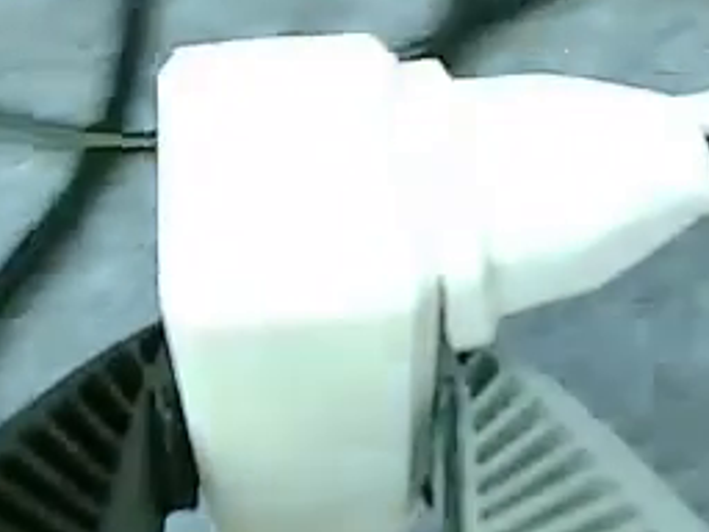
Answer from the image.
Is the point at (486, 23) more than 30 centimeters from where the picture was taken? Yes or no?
no
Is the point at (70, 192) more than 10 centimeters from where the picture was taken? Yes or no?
yes
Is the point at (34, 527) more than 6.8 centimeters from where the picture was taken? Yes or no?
yes
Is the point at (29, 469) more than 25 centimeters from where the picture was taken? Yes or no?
no
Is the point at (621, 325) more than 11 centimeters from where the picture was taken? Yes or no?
yes
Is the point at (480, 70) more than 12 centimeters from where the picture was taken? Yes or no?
yes
